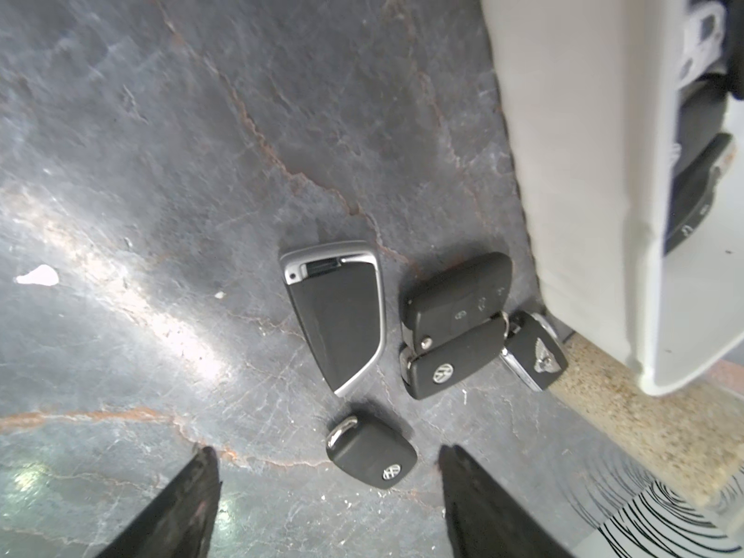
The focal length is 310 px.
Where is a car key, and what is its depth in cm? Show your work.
Location: (370, 452)
Opposite edges: (352, 476), (388, 426)
Apparent size = sqrt((388 - 352)**2 + (476 - 426)**2) = 62 px
Physical size ~ 3.5 cm
Distance from the camera = focal length * physical size / apparent size = 310 * 3.5 / 62 = 17.5 cm
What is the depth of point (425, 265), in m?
0.156
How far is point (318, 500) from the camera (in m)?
0.207
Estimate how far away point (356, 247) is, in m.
0.123
